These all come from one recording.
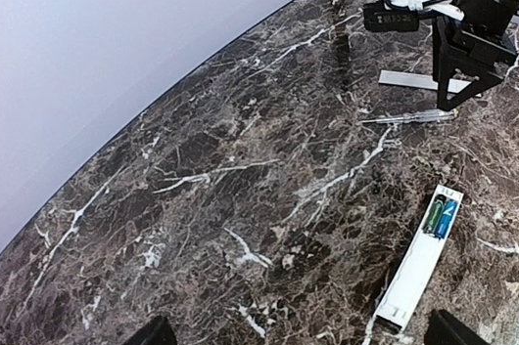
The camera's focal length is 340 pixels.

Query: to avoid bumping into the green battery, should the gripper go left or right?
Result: left
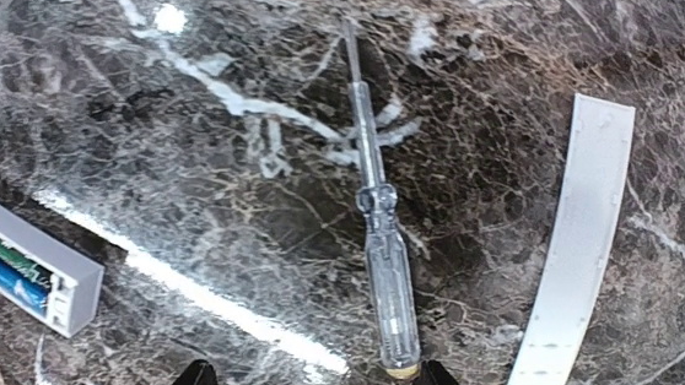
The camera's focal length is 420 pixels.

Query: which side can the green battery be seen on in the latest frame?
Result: left
